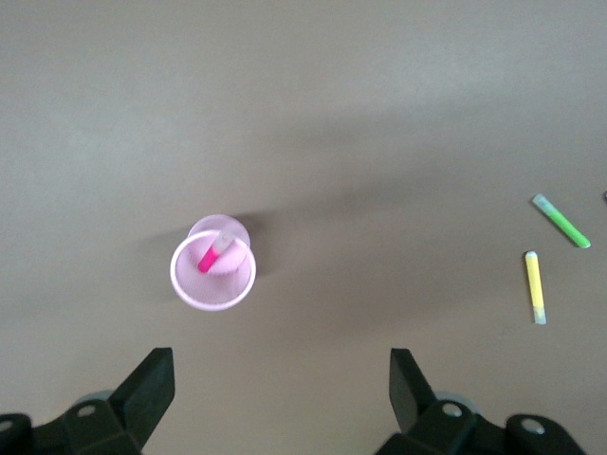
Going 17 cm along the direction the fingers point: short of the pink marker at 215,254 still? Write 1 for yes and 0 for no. 1
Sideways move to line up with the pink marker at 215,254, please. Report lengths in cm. left 9.0 cm
